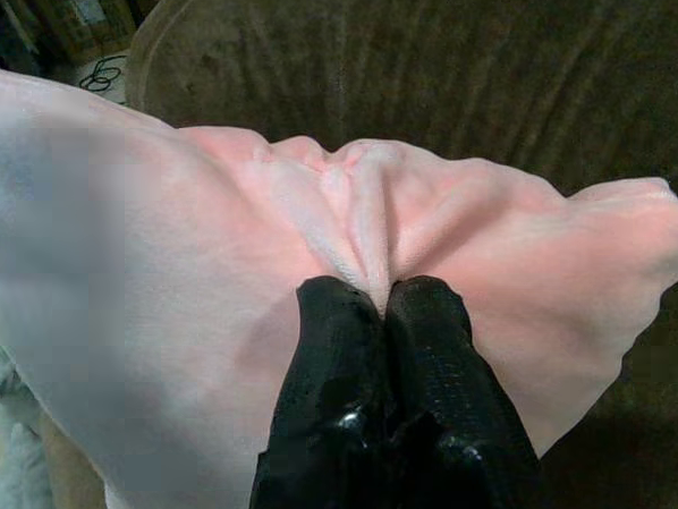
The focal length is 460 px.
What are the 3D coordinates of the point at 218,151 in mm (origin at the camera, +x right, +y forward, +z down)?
(-38, 147, -33)

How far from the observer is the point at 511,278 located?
0.119 m

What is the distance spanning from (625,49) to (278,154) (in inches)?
13.82

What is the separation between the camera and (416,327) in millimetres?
73

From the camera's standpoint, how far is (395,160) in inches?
5.08

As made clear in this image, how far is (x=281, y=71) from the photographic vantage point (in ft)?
1.914

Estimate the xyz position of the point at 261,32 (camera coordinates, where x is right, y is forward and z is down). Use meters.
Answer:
(-0.095, 0.563, -0.273)

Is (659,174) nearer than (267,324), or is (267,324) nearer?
(267,324)

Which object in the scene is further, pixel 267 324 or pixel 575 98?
pixel 575 98

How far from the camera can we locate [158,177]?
0.407ft

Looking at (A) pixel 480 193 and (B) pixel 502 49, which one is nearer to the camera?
(A) pixel 480 193

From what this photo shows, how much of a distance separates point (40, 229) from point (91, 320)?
2.8 centimetres

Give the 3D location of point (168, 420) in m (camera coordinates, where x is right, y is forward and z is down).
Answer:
(-0.043, 0.115, 0.041)

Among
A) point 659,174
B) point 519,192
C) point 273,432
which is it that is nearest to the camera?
point 273,432

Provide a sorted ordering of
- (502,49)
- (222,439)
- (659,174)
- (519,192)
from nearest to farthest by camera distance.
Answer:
(222,439), (519,192), (659,174), (502,49)

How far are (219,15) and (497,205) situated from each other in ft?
1.793

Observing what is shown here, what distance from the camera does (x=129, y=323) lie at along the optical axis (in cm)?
11.8

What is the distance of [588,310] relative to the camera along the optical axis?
0.406 feet

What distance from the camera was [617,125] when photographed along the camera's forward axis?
0.366 m

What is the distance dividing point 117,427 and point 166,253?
0.048 metres

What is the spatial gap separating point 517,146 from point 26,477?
0.627 meters

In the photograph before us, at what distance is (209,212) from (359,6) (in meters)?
0.495

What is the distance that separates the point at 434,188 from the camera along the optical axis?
0.416 ft
